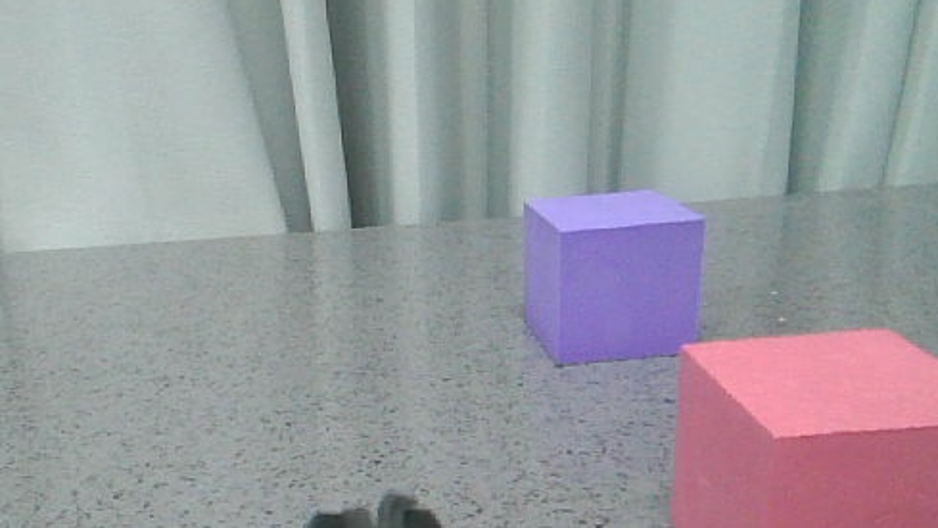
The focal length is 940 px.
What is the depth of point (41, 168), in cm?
63.3
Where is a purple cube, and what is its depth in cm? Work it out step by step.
Location: (612, 262)
Edges: (525, 278), (700, 275)
Size in the image = √((700 − 525)² + (278 − 275)²) = 175 px
Actual size ≈ 7.7 cm
Distance = focal length × actual size ÷ size in the image = 940 × 7.7 ÷ 175 = 41.4 cm
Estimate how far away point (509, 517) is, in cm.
29.6
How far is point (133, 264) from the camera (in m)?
0.60
